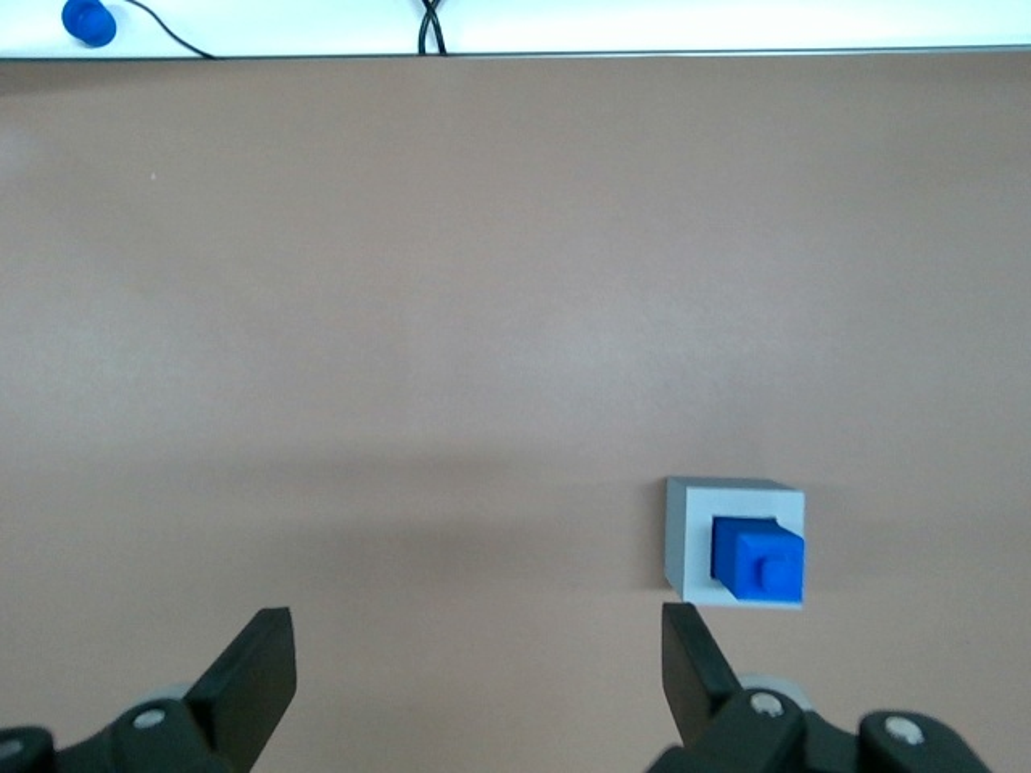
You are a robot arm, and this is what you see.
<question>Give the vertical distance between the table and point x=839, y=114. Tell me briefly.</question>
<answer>It's 0.0 centimeters up.</answer>
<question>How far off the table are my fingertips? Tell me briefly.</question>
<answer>I'd estimate 41.4 centimeters.</answer>
